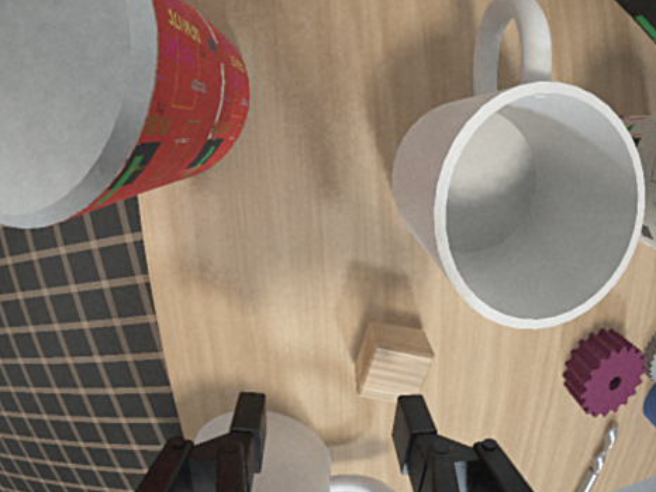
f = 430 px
<question>The gear at (600,368) is to the right of the end effector, true? Write 1 for yes and 0 for no.</question>
<answer>1</answer>
<question>How far is the drill bit from my fingertips? Roughly is fine.</question>
<answer>It measures 22 centimetres.</answer>
<question>After going 9.4 centimetres forward, am I still short of the block at (392,361)? Write 1 for yes and 0 for no.</question>
<answer>0</answer>
<question>Give the fingertip-relative position of the mug at (522,183), gripper frame. Roughly is fine.</question>
<answer>Looks like 9 centimetres right, 7 centimetres up and 6 centimetres forward.</answer>
<question>Along the approach axis, how far is the gear at (600,368) ahead of the jaws? Roughly is fine.</question>
<answer>4 centimetres forward.</answer>
